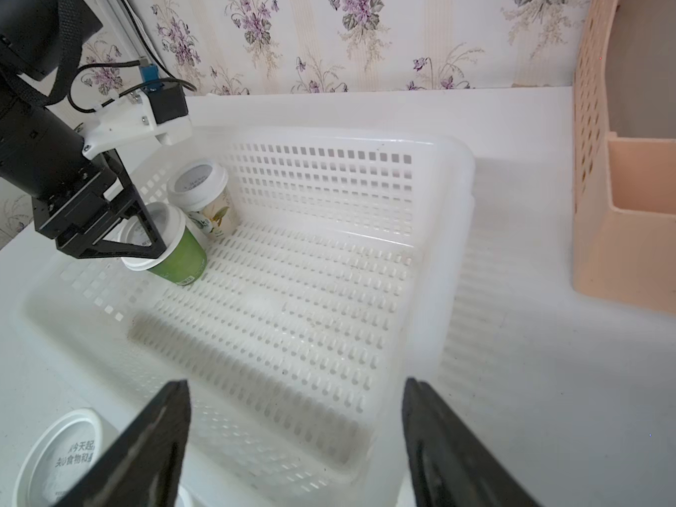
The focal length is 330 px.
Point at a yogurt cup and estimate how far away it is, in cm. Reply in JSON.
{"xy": [198, 192], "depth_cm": 37.5}
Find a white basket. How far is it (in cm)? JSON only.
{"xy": [314, 313], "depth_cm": 31.8}
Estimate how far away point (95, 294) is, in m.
0.349
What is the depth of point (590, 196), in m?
0.250
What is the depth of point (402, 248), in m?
0.335
